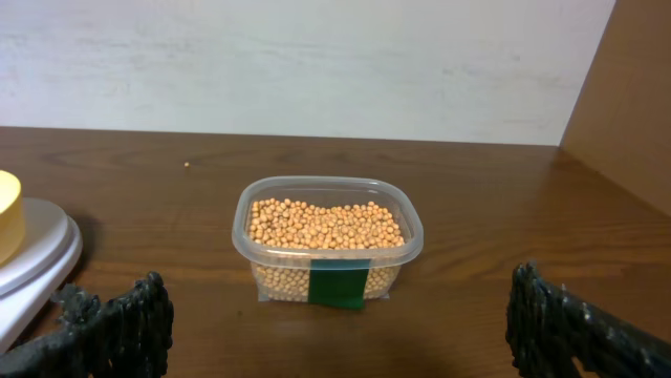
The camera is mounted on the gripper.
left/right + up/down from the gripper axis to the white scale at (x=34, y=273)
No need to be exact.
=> left: 235 millimetres / down: 101 millimetres
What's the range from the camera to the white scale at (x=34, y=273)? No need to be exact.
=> 265 millimetres
